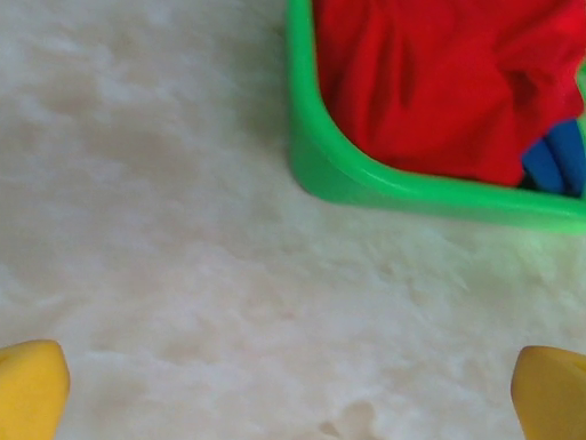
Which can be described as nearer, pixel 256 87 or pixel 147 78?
pixel 147 78

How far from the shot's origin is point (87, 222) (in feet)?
0.863

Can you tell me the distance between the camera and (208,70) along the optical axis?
33.8cm

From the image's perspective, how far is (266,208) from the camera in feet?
1.026

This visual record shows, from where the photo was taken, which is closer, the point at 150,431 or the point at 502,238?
the point at 150,431

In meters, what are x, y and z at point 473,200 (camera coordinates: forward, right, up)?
(0.257, 0.103, 0.011)

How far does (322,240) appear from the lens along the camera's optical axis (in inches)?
12.62

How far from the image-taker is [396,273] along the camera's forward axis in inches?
13.19

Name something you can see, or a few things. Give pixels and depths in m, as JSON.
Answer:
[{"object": "basket", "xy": [386, 189], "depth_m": 0.239}, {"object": "t-shirt", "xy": [442, 52], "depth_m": 0.274}]

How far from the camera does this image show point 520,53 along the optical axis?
0.302 meters

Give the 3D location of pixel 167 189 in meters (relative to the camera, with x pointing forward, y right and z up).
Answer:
(0.290, -0.082, 0.020)

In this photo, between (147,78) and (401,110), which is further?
(147,78)

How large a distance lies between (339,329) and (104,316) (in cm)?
14.6

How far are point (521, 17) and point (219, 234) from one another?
0.824 ft

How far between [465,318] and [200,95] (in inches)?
10.20

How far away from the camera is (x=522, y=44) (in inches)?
11.81

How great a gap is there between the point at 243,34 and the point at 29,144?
0.618 ft

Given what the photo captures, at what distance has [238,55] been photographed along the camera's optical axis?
354 mm
